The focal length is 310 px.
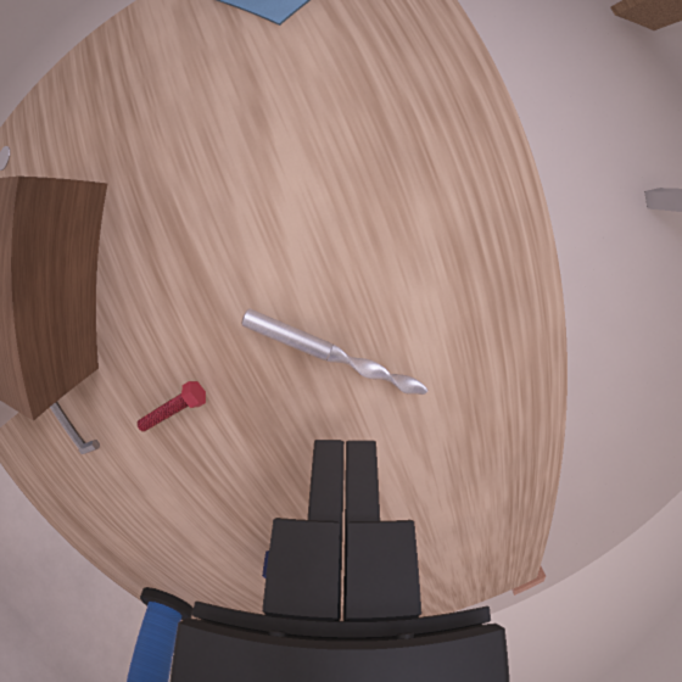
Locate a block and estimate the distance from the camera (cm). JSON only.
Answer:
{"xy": [48, 288], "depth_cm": 11.3}

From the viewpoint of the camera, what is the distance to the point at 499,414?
0.20 metres

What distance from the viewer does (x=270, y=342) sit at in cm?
17.7

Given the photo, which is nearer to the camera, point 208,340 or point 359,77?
point 359,77

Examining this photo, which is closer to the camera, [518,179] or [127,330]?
[518,179]

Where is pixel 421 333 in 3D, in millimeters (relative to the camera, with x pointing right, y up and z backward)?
(48, 5, -179)

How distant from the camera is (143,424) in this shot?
0.598 feet

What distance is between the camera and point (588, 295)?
3.632ft

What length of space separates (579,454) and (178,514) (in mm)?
2138

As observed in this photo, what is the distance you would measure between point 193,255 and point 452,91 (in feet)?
0.58

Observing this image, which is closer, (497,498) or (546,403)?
(546,403)

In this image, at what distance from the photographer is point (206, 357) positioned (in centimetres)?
17.9

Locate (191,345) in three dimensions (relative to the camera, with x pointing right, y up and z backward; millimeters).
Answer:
(-92, -3, -176)

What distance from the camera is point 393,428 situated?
0.662 feet

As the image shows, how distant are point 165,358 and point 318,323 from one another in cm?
10.3

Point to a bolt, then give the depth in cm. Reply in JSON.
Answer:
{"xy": [188, 398], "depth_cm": 17.1}

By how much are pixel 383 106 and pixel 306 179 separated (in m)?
0.06

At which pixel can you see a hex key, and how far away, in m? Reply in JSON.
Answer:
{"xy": [73, 431], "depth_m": 0.193}

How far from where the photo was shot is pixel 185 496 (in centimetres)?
22.3

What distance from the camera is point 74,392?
0.609ft
